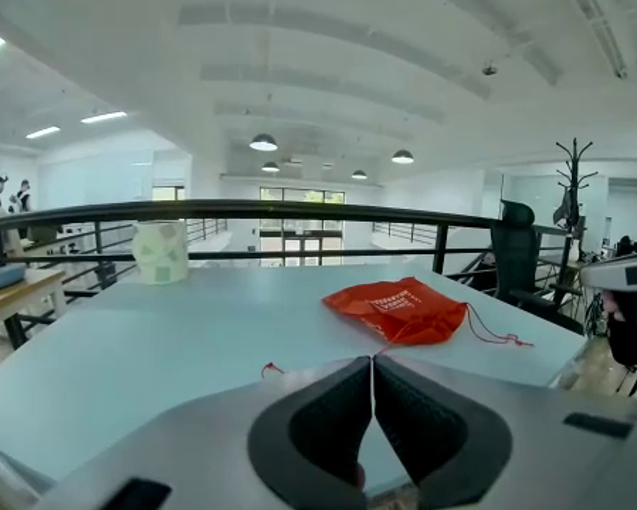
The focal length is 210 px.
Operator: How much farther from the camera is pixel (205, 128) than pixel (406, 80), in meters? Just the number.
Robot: 1.23
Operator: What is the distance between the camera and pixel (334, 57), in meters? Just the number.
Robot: 2.92
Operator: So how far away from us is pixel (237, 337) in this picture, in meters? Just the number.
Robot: 0.39
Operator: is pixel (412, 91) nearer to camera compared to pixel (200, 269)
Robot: No
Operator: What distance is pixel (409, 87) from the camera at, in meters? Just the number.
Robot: 3.31
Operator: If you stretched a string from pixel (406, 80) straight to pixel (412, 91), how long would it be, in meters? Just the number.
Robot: 0.37
